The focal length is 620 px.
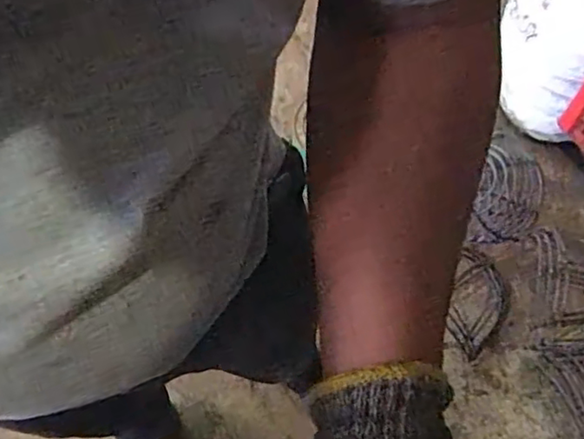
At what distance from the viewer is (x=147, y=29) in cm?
21.4

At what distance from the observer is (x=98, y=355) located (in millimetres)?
281

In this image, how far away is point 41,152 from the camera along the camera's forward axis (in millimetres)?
228

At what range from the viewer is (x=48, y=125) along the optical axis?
22.5cm

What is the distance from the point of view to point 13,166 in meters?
0.225

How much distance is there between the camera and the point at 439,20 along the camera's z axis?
299mm

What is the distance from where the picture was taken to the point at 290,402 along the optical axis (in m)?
1.146
